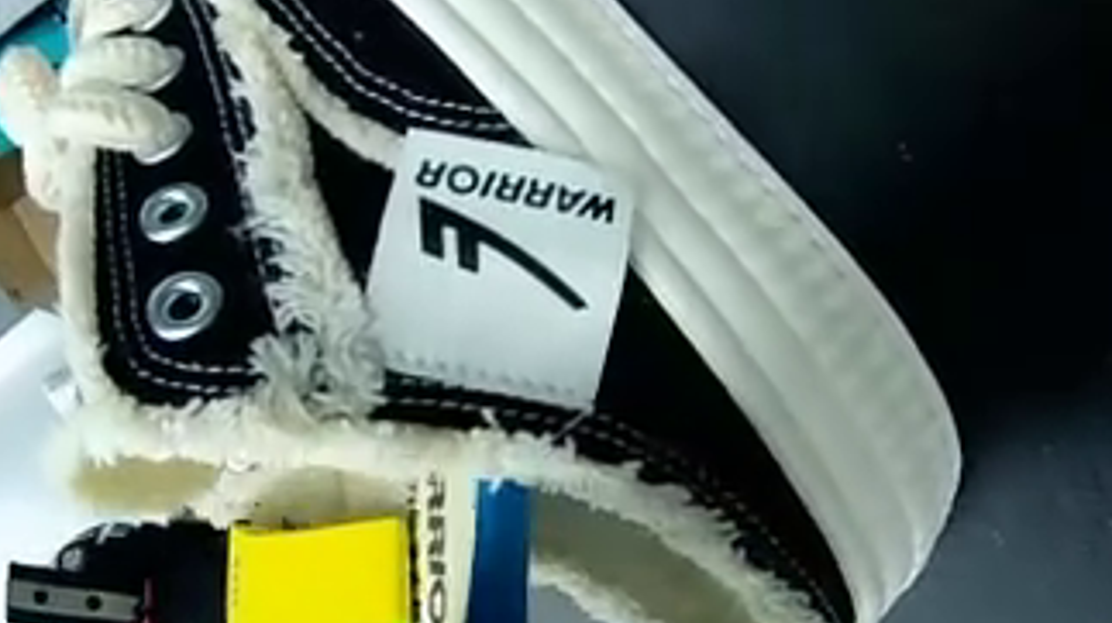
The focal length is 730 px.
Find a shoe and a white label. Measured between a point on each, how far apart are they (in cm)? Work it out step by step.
Shoe: at (308, 8), depth ≈ 10.8 cm
White label: at (500, 256), depth ≈ 9.2 cm
Offset across the image ≈ 5.7 cm
Depth offset = 10.8 - 9.2 = 1.6 cm
Distance = √(offset across the image² + depth offset²) = √(5.7² + 1.6²) = 5.9 cm
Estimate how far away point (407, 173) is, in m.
0.10
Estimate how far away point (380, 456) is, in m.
0.09
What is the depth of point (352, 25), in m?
0.11
